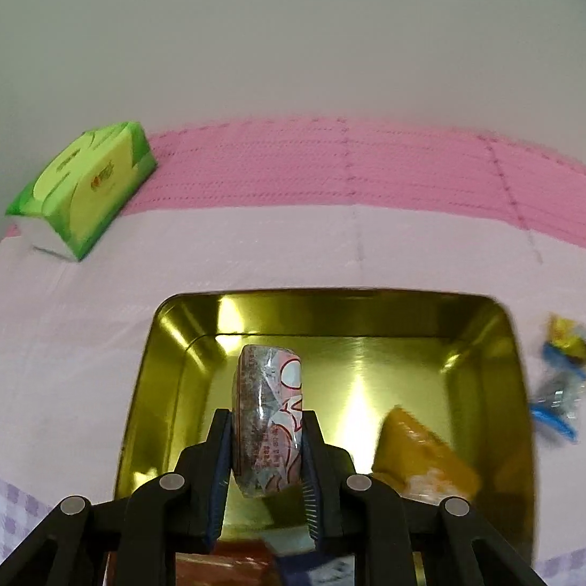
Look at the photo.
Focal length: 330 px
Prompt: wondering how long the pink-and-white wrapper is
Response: roughly 5.2 cm

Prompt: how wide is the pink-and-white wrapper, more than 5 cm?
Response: nope

